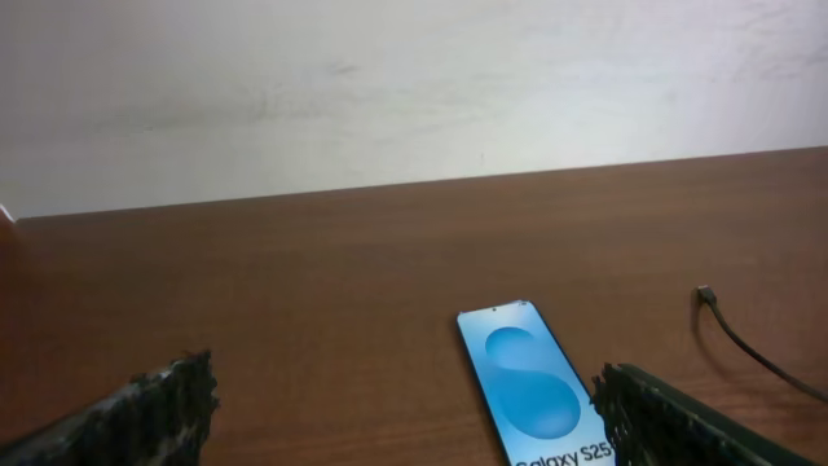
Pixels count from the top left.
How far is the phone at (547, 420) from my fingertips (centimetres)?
approximately 24 cm
